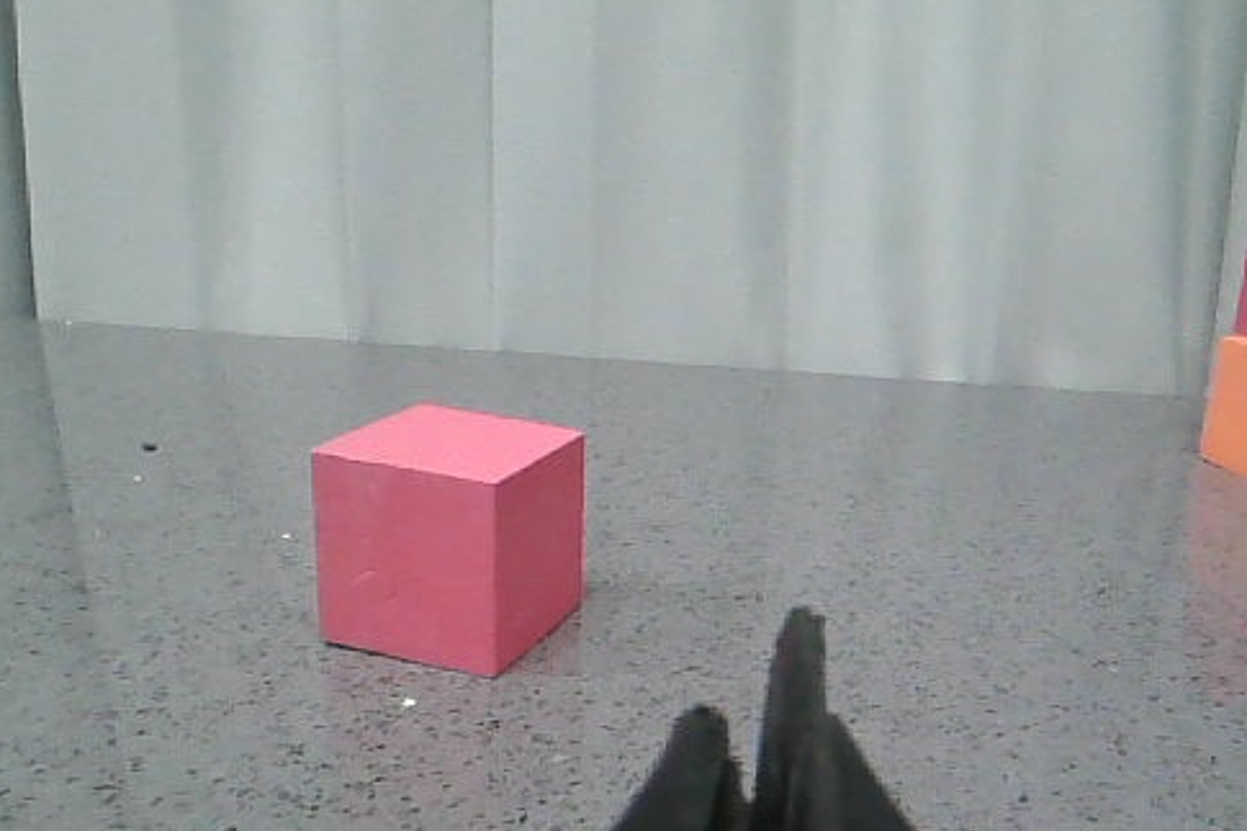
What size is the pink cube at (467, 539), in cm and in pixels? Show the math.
True size ≈ 8.0 cm
Edges: (318, 536), (582, 543)
Size in pixels = √((582 − 318)² + (543 − 536)²) = 264 px
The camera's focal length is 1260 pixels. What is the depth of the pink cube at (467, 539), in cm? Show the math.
Depth = focal length × true size / size in pixels = 1260 × 8.0 / 264 = 38.2 cm
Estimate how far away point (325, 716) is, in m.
0.34
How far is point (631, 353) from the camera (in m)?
0.79
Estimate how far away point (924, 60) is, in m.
0.72
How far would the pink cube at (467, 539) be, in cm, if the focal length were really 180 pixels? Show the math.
Depth = focal length × true size / size in pixels = 180 × 8.0 / 264 = 5.5 cm
